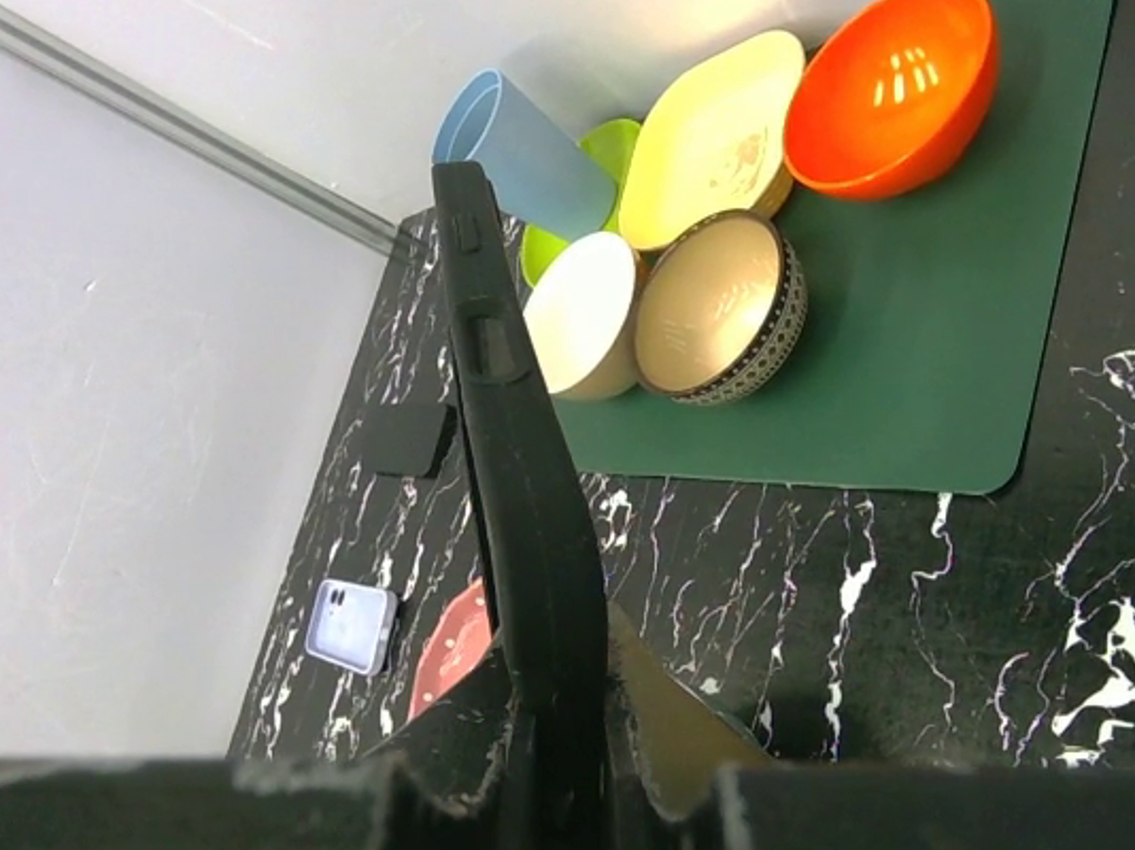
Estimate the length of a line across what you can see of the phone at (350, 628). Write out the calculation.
True size ~ 7.7 cm
Edge pixels: (342, 665), (360, 584)
Size in pixels = sqrt((360 - 342)**2 + (665 - 584)**2) = 83 px
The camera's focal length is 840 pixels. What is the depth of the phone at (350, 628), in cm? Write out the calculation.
Depth = focal length * true size / size in pixels = 840 * 7.7 / 83 = 77.9 cm
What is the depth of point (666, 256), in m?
0.499
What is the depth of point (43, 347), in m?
0.825
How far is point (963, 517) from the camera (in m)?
0.378
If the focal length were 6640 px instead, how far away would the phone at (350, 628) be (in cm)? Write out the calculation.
Depth = focal length * true size / size in pixels = 6640 * 7.7 / 83 = 616.0 cm
